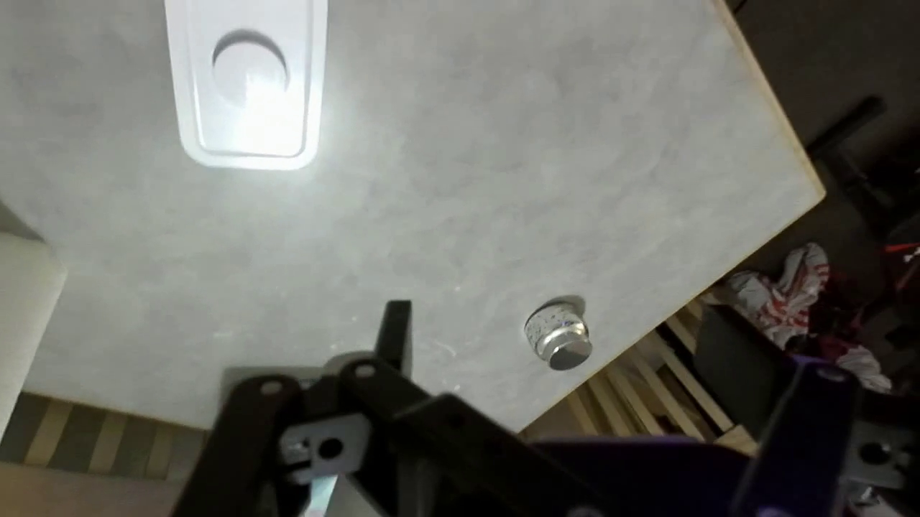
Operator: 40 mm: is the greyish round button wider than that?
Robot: Yes.
